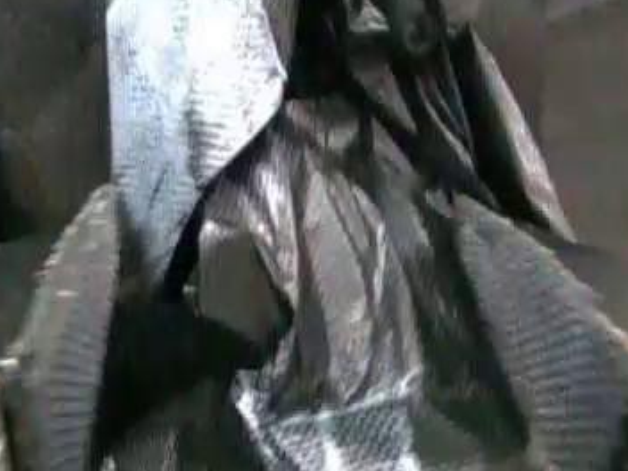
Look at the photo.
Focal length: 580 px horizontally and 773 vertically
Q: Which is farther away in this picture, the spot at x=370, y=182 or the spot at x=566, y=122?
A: spot at x=566, y=122
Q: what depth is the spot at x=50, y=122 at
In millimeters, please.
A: 151
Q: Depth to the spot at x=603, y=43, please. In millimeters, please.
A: 152
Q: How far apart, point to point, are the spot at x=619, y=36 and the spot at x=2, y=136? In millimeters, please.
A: 159
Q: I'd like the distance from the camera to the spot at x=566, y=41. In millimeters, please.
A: 154
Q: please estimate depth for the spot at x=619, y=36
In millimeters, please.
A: 152
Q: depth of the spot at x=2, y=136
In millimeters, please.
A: 148
